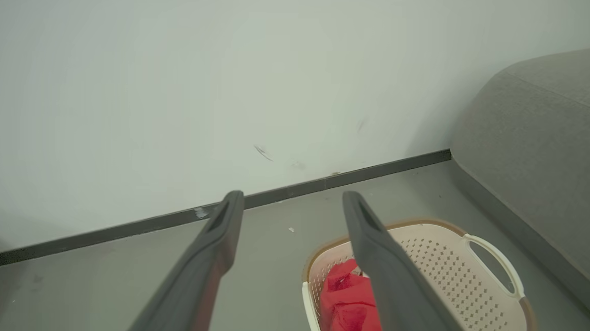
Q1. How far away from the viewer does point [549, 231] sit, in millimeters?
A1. Depth: 412 millimeters.

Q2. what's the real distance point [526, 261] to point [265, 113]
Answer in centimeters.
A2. approx 64.6 centimeters

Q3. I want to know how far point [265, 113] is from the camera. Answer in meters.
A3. The depth is 0.554 meters.

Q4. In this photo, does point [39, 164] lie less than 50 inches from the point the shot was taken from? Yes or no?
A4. yes

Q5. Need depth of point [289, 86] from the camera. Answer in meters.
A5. Point [289, 86] sits about 0.526 meters away.

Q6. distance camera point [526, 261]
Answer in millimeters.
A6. Estimated at 511 millimeters.

